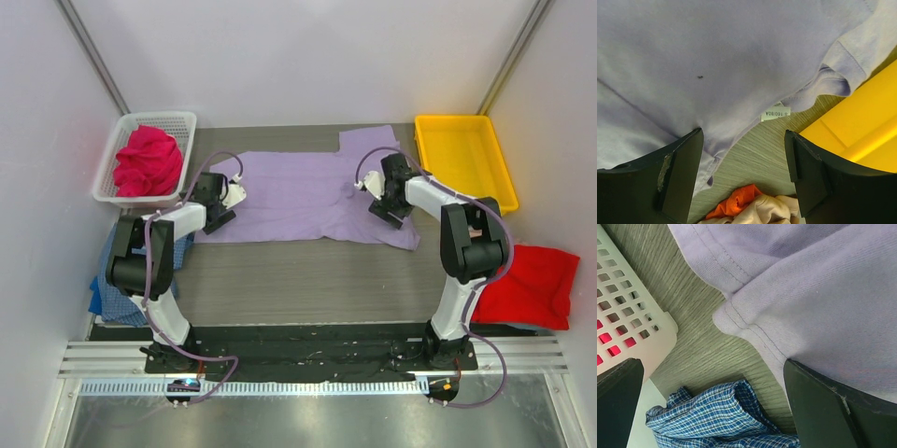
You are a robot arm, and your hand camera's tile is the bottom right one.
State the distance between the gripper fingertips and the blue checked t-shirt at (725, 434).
The blue checked t-shirt at (725, 434) lies roughly 9.8 cm from the fingertips.
